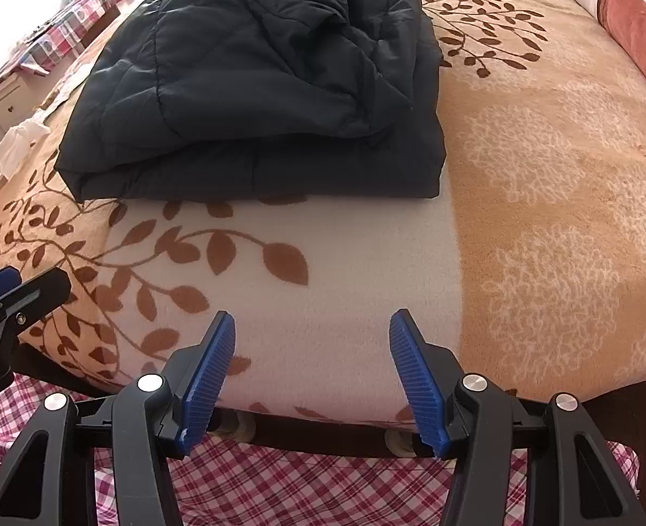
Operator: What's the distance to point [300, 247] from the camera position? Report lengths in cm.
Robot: Around 21.7 cm.
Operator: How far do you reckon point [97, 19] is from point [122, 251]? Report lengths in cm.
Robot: Around 178.0 cm.
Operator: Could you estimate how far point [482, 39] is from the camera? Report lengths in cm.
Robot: Around 27.6 cm.
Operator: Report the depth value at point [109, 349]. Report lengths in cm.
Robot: Around 22.4 cm.
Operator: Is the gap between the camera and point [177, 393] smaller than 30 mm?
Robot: Nope.
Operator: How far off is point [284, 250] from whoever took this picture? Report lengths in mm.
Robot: Around 218 mm.
